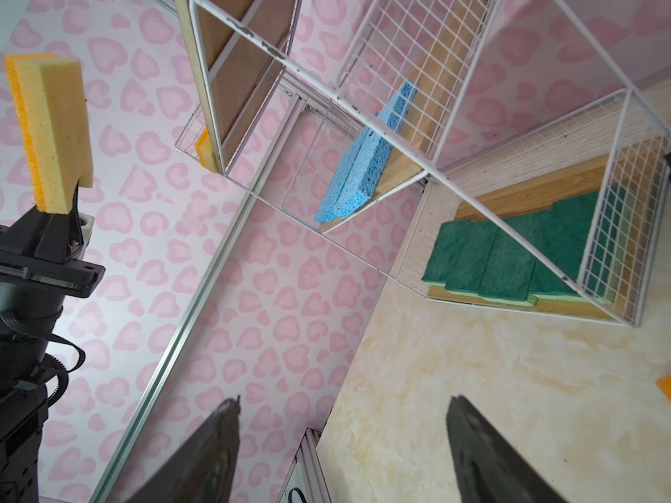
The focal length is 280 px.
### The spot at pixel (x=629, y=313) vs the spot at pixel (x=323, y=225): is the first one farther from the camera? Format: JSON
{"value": false}

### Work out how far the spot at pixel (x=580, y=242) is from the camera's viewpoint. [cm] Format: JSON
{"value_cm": 28.7}

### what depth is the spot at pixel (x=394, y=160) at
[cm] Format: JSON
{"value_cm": 23.1}

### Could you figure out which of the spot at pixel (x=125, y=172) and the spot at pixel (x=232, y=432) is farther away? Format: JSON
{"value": "spot at pixel (x=125, y=172)"}

